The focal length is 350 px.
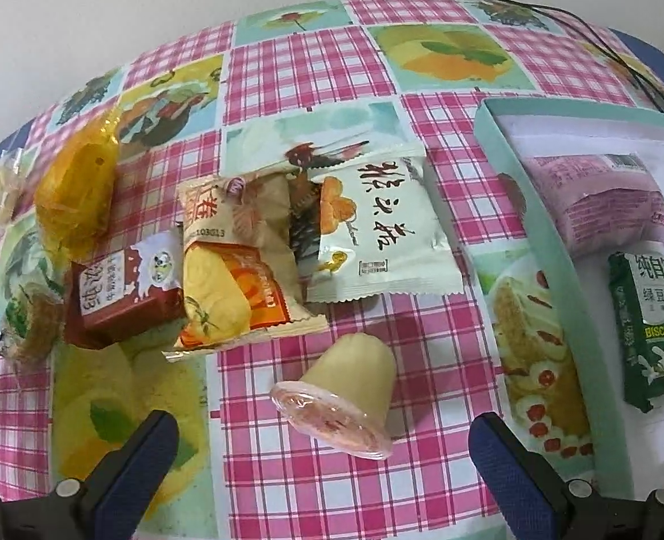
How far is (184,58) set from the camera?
11.14 inches

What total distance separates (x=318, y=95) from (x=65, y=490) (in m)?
0.249

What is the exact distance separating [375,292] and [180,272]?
86 mm

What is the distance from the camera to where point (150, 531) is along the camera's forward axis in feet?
0.373

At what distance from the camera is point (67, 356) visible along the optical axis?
16.1 cm

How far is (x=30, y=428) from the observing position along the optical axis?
5.56 inches

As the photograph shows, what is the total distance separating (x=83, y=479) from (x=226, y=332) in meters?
0.125

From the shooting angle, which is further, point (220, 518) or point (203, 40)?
point (203, 40)

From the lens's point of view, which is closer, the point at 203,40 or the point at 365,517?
the point at 365,517

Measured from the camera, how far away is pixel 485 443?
0.089 meters

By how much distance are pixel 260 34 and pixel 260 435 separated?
33.8 cm

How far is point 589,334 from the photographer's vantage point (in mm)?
112

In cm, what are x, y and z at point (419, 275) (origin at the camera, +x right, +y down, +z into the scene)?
(3.6, 0.2, 14.3)

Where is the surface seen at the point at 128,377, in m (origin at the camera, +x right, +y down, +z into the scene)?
(-0.104, 0.052, 0.151)

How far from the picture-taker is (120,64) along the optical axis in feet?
1.033

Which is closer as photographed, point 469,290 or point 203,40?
point 469,290

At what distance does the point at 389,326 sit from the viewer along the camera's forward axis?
15.0cm
